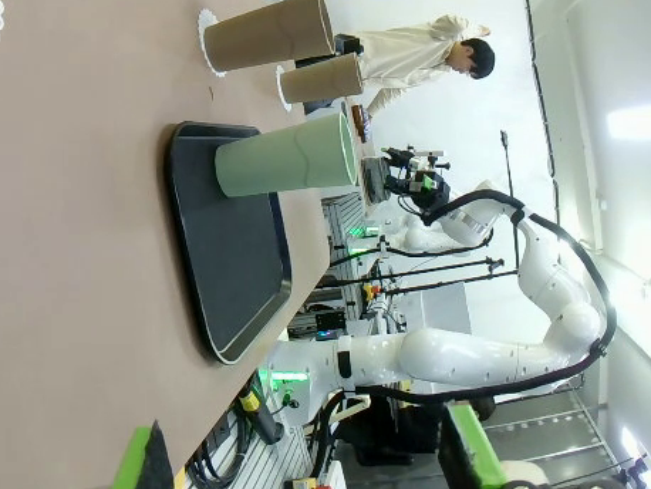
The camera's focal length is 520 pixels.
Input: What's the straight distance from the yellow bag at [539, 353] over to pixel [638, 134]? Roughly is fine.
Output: can't see any yellow bag
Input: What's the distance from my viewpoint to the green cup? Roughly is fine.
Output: about 0.6 m
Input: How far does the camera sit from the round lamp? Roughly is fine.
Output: not in view
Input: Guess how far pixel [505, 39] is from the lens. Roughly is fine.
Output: about 3.3 m
